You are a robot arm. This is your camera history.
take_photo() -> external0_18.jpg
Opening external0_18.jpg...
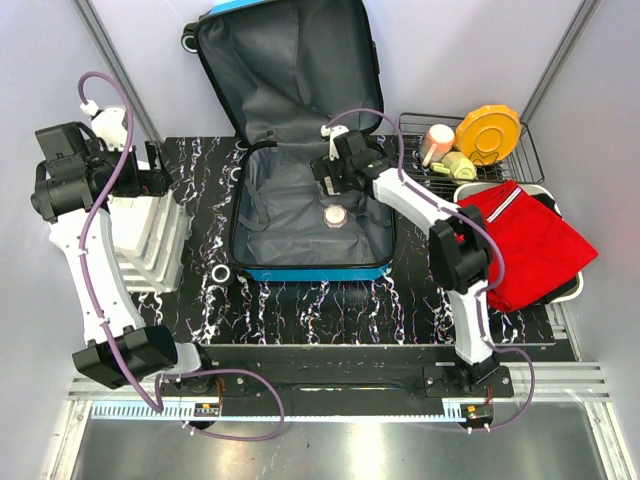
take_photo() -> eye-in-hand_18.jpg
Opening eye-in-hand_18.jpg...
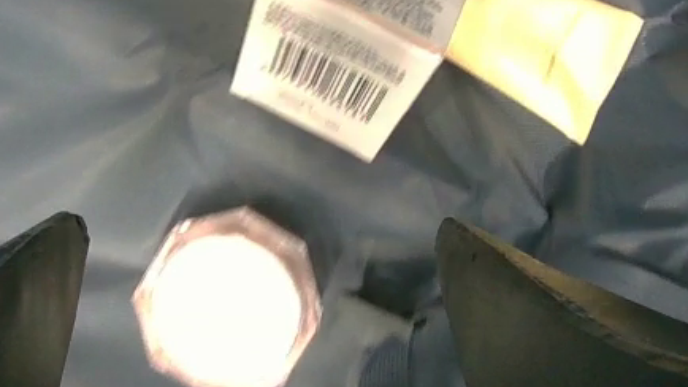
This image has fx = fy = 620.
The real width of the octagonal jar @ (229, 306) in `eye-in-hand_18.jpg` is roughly 6.3 cm.
